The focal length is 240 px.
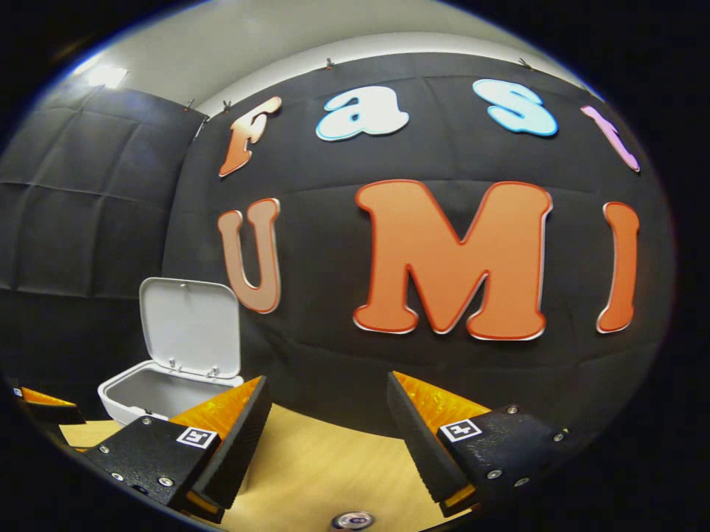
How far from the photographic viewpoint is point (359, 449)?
41.5 centimetres

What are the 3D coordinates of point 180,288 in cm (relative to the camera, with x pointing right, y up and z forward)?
(-28.2, -4.1, 30.9)

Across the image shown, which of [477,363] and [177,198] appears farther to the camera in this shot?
[177,198]

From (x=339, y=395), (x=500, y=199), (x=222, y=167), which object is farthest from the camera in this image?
(x=222, y=167)

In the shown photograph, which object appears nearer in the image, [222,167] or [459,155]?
[459,155]

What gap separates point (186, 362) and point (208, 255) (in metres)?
0.404

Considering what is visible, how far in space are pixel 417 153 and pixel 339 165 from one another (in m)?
0.171

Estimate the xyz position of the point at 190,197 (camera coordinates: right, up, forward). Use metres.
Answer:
(-0.547, 0.274, 0.631)

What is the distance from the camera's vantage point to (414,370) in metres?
0.404

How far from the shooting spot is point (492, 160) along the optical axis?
1.157 feet

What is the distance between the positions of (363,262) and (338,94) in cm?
56.2

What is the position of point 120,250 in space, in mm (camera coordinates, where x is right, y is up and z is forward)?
(-835, 77, 538)

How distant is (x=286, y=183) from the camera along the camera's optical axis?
0.530 metres

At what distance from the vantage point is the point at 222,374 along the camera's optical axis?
326 millimetres

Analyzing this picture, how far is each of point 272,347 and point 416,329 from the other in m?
0.358

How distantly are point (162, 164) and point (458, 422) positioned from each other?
103.6 centimetres

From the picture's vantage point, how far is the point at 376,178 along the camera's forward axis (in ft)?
1.448

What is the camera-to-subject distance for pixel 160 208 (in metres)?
0.613

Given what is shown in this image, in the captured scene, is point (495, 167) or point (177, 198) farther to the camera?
point (177, 198)

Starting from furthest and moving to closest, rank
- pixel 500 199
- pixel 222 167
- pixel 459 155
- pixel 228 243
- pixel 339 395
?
pixel 222 167, pixel 228 243, pixel 339 395, pixel 459 155, pixel 500 199

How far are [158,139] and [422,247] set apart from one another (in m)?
1.060

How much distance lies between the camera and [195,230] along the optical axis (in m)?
0.620

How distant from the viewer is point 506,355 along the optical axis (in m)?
0.336
